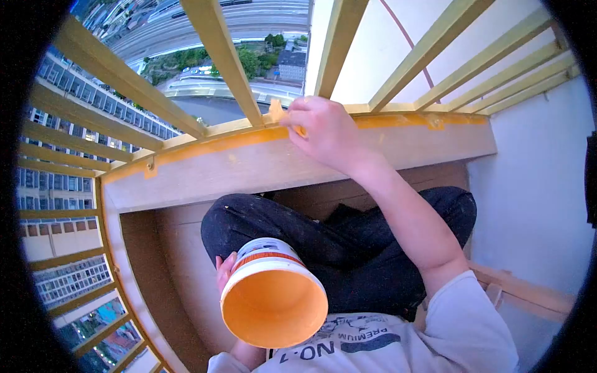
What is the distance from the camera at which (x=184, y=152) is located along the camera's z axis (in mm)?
355

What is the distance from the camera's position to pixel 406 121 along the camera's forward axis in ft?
1.293

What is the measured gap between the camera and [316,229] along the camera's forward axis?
1.286 feet

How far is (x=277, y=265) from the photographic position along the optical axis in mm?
175

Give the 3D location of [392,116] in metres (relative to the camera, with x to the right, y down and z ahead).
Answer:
(0.187, -0.144, 0.386)

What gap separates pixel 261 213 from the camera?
314mm

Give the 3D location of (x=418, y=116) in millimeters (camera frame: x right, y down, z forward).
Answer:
(267, -154, 394)

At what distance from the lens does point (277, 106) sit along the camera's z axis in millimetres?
324

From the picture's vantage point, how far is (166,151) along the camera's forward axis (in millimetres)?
345

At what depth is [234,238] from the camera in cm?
27.5

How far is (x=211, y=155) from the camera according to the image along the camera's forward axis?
0.363 metres
